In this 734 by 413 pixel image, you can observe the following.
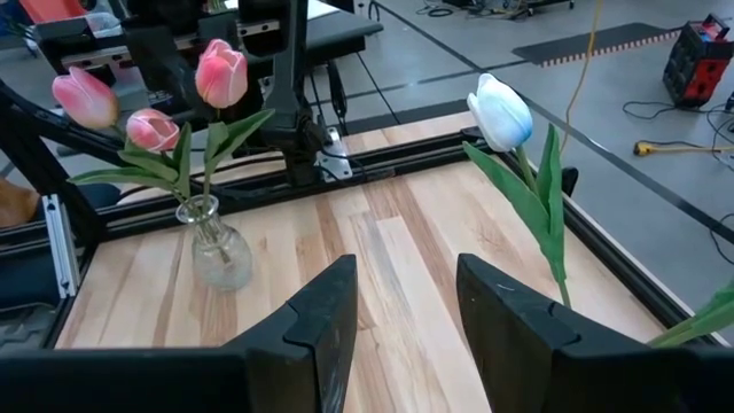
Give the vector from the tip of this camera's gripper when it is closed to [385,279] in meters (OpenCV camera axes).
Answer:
(0.009, 0.081, 0.405)

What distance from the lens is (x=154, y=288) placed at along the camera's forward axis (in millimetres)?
536

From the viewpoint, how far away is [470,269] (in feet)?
0.301

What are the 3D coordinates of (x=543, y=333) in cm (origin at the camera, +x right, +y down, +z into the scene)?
(2.9, 2.1, 6.1)

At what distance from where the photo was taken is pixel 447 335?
1.447ft

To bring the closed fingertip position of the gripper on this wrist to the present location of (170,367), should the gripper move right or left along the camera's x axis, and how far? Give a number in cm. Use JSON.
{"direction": "left", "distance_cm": 2.9}

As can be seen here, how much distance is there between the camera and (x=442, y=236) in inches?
22.30

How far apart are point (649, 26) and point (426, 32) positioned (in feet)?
7.980

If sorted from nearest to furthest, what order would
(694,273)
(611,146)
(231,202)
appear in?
1. (231,202)
2. (694,273)
3. (611,146)

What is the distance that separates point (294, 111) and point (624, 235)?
179.9cm

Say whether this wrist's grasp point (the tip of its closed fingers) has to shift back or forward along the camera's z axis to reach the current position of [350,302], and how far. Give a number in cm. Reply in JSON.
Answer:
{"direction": "back", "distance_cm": 2.6}

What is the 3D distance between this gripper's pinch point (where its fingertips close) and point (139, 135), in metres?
0.277

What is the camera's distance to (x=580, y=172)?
7.042 feet

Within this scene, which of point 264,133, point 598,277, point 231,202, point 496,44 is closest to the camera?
point 598,277

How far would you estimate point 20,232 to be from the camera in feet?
2.059

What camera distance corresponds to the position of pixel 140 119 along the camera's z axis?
11.35 inches

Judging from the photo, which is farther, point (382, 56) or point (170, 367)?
point (382, 56)

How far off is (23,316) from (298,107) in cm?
106.4

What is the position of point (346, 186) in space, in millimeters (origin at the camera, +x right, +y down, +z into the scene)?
(-45, -39, 684)

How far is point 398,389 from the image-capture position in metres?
0.397

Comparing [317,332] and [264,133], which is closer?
[317,332]

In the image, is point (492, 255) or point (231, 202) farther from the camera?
point (231, 202)

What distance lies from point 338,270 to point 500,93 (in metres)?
0.174

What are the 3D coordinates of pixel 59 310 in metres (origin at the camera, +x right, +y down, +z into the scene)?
(-0.445, 0.147, 0.520)

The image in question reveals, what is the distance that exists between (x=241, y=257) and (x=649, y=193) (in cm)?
220.9

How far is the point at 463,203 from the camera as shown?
62.0 centimetres

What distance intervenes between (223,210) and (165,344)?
0.819ft
